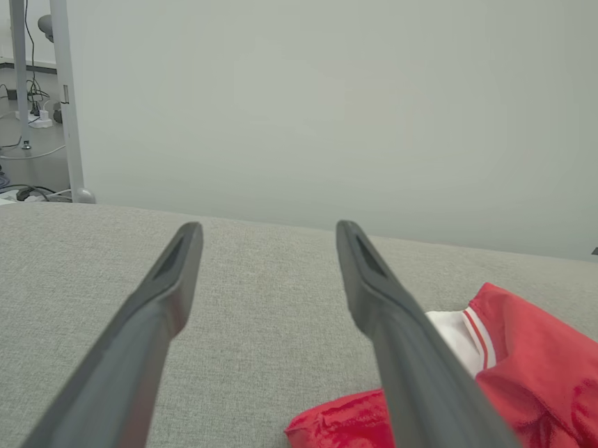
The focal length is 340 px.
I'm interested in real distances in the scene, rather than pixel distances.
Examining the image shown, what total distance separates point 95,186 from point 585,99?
94.4 cm

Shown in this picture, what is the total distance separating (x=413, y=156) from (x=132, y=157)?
0.545m

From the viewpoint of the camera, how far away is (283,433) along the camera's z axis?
9.04 inches

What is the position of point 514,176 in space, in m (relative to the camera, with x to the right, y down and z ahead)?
(0.419, -0.095, 0.712)

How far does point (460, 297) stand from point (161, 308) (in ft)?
1.295

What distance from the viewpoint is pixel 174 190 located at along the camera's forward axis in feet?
2.209

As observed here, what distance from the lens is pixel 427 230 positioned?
0.765 m

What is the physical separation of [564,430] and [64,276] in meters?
0.395

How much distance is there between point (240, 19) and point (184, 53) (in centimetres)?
10.8

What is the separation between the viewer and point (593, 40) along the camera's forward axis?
0.587 m

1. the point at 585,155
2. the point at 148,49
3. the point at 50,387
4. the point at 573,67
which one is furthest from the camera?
the point at 585,155

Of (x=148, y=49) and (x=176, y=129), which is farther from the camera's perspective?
(x=176, y=129)

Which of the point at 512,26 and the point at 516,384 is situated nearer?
the point at 516,384

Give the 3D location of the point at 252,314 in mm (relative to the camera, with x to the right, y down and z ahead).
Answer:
(-43, 82, 308)

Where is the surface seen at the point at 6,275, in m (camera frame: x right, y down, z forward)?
(-0.276, 0.050, 0.286)

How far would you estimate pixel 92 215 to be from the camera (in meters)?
0.407

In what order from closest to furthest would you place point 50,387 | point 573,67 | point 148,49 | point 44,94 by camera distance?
point 50,387 → point 148,49 → point 573,67 → point 44,94

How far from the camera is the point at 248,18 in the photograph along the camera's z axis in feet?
1.716

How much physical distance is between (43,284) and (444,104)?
0.654 meters

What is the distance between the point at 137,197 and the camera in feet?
2.219

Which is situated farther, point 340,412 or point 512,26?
point 512,26

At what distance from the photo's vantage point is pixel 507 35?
1.876ft

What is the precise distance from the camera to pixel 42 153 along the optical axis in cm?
128.9
